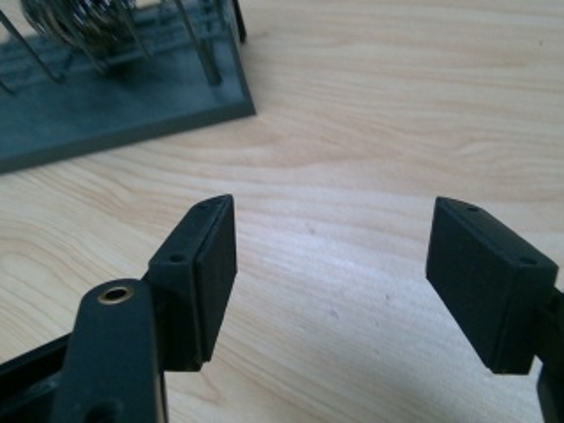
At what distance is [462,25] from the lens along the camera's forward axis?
249 millimetres

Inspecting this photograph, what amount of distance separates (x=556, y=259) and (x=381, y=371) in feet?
0.273

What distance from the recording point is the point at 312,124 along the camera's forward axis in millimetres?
221

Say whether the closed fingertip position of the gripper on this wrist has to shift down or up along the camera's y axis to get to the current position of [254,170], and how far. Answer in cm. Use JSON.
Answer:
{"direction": "up", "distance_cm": 2.9}

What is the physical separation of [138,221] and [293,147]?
3.63 inches

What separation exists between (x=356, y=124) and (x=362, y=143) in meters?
0.016

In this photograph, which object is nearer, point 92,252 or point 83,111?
point 92,252

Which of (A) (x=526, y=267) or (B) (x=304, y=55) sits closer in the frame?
(A) (x=526, y=267)

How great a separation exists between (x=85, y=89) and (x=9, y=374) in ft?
0.757

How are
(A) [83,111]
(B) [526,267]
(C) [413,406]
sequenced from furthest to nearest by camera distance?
(A) [83,111], (C) [413,406], (B) [526,267]

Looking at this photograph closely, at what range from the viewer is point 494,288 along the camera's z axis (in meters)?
0.075

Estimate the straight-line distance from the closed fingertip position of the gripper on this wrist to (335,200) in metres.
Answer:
0.077

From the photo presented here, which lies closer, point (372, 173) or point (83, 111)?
point (372, 173)

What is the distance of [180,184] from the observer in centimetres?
21.6

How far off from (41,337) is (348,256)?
0.143m

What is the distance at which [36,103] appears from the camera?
254mm

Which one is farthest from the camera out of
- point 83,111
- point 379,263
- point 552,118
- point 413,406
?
point 83,111

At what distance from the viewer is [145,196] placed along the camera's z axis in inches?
8.48

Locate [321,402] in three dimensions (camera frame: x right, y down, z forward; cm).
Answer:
(1.4, 6.8, 13.6)

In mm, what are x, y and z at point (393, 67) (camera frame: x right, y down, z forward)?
(70, -90, 237)

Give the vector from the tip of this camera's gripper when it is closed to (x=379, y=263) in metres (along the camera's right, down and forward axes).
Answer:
(0.027, 0.016, 0.050)

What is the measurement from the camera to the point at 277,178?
0.663ft

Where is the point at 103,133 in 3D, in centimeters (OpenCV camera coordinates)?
(-10.8, -4.8, 23.7)

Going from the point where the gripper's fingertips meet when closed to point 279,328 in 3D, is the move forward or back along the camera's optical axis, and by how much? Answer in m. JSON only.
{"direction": "forward", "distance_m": 0.043}

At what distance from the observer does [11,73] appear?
265 millimetres

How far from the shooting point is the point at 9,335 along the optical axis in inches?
7.15

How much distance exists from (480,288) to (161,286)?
6.6 cm
